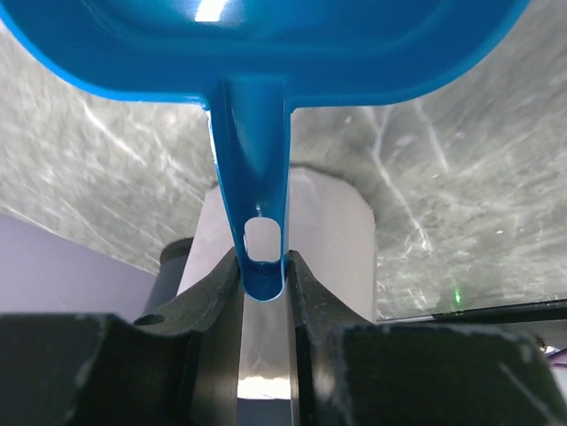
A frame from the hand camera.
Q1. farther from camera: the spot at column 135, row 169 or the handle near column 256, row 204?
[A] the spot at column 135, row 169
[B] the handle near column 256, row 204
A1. [A] the spot at column 135, row 169

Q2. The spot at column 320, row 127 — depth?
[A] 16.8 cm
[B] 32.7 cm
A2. [A] 16.8 cm

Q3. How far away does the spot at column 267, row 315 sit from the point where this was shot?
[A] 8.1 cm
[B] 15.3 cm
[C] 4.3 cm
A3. [B] 15.3 cm

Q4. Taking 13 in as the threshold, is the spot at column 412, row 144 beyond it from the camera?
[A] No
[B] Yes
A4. [A] No

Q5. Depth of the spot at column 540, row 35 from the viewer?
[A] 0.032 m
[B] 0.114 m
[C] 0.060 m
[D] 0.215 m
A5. [B] 0.114 m

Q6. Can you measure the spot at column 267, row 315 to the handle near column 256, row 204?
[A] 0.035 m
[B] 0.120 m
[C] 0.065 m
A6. [C] 0.065 m

